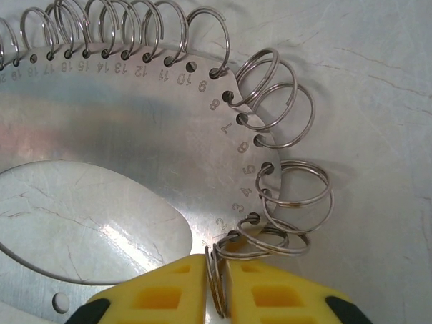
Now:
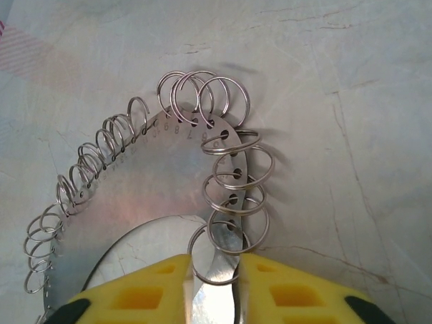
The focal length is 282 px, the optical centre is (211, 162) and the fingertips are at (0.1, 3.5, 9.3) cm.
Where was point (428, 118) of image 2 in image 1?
out of view
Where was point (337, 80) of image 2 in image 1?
out of view
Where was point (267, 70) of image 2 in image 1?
[344, 136]
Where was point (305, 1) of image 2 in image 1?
[408, 64]
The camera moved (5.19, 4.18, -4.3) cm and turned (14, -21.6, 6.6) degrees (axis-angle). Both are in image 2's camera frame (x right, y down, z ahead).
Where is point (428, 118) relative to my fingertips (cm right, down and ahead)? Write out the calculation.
Same point in image 1: out of view, so can't triangulate
Depth by eye ≈ 7.6 cm
Right of the camera = (x - centre x) * depth / focal length = (428 - 211) * 7.6 / 282 = 5.8 cm
Down from the camera = (y - centre y) * depth / focal length = (118 - 162) * 7.6 / 282 = -1.2 cm
From the fingertips = (right, down, depth) - fingertips = (5.8, -1.2, 7.6) - (0.1, 3.5, 9.3) = (5.7, -4.7, -1.7) cm
Would the fingertips close on that exact spot? no
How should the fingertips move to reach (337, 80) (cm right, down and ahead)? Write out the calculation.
Same point in image 1: out of view, so can't triangulate
Depth by eye ≈ 9.4 cm
Right of the camera = (x - centre x) * depth / focal length = (337 - 211) * 9.4 / 282 = 4.2 cm
Down from the camera = (y - centre y) * depth / focal length = (80 - 162) * 9.4 / 282 = -2.7 cm
From the fingertips = (right, down, depth) - fingertips = (4.2, -2.7, 9.4) - (0.1, 3.5, 9.3) = (4.1, -6.2, 0.1) cm
Would the fingertips close on that exact spot? no
